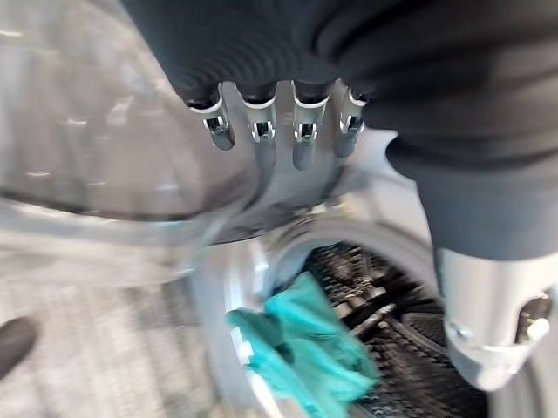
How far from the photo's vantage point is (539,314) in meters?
0.07

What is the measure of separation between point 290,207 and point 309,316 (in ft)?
0.61

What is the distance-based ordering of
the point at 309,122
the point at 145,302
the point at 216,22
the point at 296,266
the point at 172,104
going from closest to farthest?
the point at 216,22, the point at 309,122, the point at 172,104, the point at 296,266, the point at 145,302

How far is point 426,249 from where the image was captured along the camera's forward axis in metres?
0.24

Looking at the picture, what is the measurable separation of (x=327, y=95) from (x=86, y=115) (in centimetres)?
13.9

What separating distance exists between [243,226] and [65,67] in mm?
196

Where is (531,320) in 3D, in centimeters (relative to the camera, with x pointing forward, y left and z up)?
(7.1, -6.4, -2.5)

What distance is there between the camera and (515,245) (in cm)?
5.8

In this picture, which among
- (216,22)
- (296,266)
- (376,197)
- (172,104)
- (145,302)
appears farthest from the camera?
(145,302)

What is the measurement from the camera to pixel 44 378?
1.411 feet

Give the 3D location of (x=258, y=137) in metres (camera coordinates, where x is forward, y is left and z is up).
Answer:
(0.146, 0.015, 0.048)

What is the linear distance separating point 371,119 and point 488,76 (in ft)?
0.08

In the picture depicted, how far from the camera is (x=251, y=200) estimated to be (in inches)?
10.39

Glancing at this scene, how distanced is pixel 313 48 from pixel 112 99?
5.60 inches

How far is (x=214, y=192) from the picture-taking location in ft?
0.84

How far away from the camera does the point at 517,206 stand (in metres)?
0.05

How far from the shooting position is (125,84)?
150mm

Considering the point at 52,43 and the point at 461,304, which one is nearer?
the point at 461,304

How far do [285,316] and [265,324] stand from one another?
0.03 m

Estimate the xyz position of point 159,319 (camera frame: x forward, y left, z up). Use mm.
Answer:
(557, 257, -191)

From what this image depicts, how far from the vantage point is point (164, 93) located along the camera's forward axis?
159 mm

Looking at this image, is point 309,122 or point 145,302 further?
point 145,302

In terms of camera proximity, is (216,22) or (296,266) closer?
(216,22)
